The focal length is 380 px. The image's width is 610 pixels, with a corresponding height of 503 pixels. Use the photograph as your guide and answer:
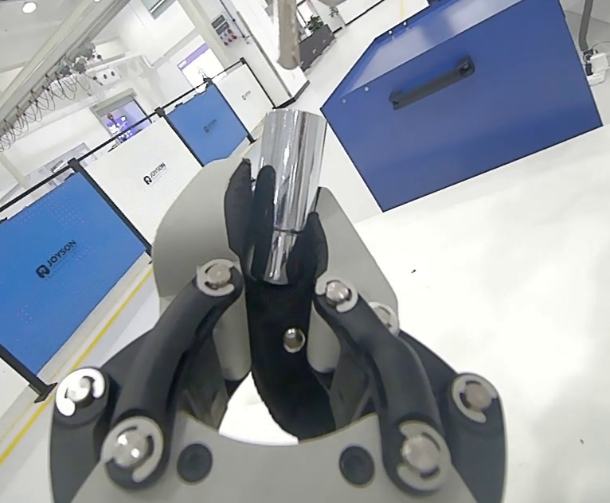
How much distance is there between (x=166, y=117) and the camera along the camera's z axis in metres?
4.303

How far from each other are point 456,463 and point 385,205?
0.767 m

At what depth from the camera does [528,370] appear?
0.362 meters

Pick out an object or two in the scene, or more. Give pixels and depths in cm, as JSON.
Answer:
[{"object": "lock", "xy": [283, 191], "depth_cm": 11.3}, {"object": "key", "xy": [283, 6], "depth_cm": 10.6}]

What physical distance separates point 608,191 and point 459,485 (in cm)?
54.1

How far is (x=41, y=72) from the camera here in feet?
16.917

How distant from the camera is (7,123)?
505.5cm

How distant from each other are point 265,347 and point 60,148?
22.133 ft

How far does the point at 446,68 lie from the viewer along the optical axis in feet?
1.991

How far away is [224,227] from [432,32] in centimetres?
85.5

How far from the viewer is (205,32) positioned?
208.45 inches

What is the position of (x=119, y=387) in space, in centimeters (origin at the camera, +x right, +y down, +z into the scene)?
(-3.8, 2.8, 7.8)

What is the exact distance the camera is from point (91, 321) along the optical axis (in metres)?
3.583

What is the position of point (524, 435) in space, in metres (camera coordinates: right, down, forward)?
(0.172, 0.144, 0.324)

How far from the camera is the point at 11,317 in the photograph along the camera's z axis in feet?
10.606

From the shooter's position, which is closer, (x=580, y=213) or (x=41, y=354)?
(x=580, y=213)

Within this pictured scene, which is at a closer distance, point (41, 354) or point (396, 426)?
point (396, 426)

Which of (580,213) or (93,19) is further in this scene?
(93,19)
